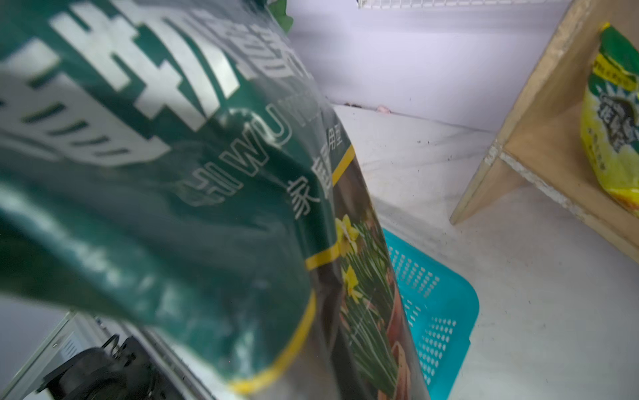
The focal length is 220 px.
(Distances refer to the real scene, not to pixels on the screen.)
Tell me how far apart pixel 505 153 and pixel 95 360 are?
0.651m

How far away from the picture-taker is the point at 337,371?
0.213 feet

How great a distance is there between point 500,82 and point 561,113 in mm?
221

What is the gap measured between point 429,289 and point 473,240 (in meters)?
0.146

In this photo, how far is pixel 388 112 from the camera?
625 mm

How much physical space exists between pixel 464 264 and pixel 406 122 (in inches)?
13.92

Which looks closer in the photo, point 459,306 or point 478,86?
point 459,306

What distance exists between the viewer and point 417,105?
56.2cm

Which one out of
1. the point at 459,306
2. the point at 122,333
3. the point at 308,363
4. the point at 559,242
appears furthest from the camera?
the point at 122,333

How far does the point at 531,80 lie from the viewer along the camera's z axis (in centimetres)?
20.2

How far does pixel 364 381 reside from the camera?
0.281 feet

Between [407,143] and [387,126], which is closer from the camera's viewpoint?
[407,143]

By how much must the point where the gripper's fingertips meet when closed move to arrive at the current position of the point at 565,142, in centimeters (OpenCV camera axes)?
(27.4, -10.4, 15.0)

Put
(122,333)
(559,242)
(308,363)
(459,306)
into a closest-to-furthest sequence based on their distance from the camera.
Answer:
1. (308,363)
2. (459,306)
3. (559,242)
4. (122,333)

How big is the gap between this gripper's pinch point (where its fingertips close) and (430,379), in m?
0.285

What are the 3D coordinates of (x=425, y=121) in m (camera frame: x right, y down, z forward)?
(0.285, -0.178, 0.581)

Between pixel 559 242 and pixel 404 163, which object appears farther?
pixel 404 163

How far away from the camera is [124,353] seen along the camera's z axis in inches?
18.55

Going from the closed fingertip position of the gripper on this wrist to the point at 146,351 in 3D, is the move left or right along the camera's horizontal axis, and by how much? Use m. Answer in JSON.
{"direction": "left", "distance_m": 0.357}

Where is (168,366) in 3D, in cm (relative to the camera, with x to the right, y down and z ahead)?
(-29.6, 32.0, 44.9)

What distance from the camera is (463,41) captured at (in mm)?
415

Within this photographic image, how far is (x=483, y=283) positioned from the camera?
1.266 feet

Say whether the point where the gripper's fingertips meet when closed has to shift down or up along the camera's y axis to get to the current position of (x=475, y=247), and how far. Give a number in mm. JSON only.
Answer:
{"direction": "down", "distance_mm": 40}

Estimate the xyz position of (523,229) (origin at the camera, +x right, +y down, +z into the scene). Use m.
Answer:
(0.381, 0.060, 0.410)

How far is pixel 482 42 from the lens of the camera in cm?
40.3

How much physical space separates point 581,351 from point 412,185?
13.19 inches
